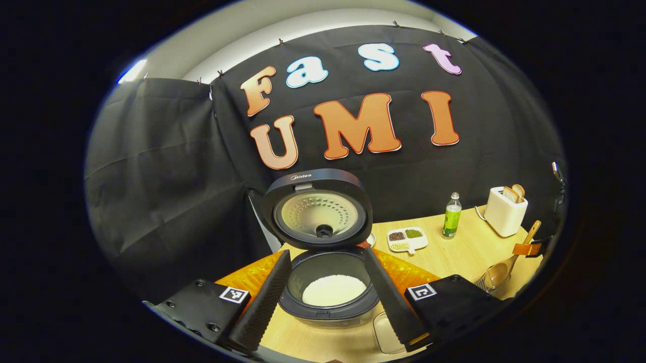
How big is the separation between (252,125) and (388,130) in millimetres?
778

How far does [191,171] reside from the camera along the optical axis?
64.9 centimetres

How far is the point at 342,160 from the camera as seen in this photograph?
0.74 meters

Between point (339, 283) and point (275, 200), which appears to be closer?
point (275, 200)

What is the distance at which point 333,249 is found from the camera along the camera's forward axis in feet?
1.33

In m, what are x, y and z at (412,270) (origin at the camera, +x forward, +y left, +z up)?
(0.091, -0.066, -0.074)

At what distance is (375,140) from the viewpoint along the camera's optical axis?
2.157 ft

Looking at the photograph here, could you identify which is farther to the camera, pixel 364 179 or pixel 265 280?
pixel 364 179

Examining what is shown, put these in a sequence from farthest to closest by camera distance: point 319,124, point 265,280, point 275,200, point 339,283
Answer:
point 319,124 → point 339,283 → point 275,200 → point 265,280

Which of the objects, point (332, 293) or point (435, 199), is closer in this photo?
point (332, 293)

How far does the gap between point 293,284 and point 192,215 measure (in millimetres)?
657

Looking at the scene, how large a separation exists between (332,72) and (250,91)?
0.54 meters

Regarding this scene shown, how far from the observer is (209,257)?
61.2cm

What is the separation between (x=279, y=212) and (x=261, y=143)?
72.1 cm

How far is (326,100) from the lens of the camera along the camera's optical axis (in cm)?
67.1

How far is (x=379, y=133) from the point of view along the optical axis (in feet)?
2.10

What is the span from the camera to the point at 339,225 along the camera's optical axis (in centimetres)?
35.5

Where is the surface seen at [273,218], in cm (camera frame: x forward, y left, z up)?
(33.7, 11.1, -8.7)

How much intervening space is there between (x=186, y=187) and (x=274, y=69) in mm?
893

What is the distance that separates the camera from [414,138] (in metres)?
0.59

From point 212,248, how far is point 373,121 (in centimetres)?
108.2

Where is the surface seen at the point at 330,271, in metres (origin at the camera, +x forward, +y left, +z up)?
(0.390, -0.018, -0.279)

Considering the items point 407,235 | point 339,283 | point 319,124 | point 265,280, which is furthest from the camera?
point 319,124
